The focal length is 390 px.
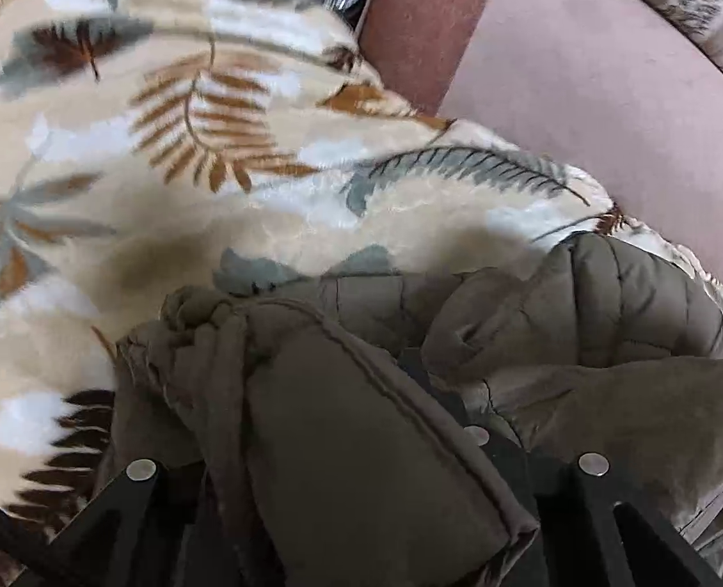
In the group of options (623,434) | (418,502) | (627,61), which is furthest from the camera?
(627,61)

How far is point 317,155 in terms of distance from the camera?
27.0 cm

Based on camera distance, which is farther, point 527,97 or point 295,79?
point 527,97

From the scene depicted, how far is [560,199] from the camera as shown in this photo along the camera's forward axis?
0.337 metres

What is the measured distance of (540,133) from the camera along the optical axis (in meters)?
0.335

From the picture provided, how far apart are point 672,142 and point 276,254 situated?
0.401m

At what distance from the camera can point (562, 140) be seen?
1.096ft

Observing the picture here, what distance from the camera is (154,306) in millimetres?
202

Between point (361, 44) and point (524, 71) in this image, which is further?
point (361, 44)

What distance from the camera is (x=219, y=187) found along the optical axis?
23.9 centimetres

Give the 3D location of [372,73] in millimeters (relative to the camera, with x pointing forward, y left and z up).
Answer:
(321, -10, 201)

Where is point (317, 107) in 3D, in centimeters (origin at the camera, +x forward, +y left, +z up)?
(28.6, 3.5, 14.7)

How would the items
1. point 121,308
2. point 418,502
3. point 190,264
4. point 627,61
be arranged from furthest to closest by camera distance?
point 627,61 > point 190,264 > point 121,308 > point 418,502

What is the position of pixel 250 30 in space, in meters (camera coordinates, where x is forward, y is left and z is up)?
(0.263, 0.093, 0.216)

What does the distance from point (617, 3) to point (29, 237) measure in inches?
20.44

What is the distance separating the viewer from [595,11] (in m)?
0.239

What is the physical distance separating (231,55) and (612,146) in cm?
36.9

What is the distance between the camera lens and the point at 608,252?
16.6 centimetres

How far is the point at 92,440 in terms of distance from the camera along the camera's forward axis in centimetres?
16.7

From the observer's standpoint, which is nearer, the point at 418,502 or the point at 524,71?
the point at 418,502

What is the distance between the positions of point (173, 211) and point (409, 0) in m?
0.272

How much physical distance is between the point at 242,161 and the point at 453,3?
0.744 feet

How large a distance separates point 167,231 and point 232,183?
0.054 metres
